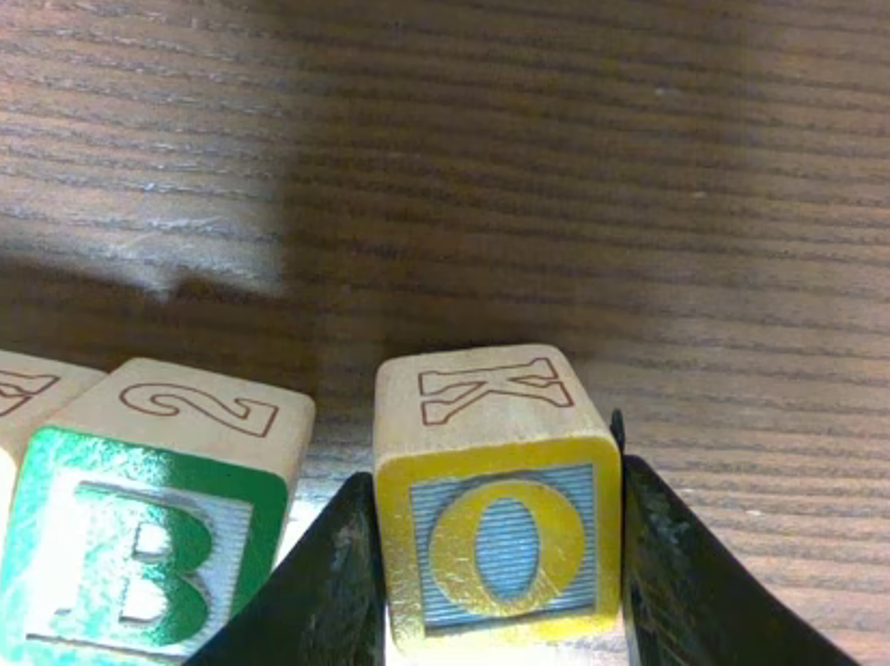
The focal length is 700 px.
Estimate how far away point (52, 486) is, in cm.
8.0
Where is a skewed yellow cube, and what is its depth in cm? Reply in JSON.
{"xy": [496, 451], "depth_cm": 8.6}
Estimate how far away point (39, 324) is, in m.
0.106
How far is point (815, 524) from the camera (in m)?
0.127
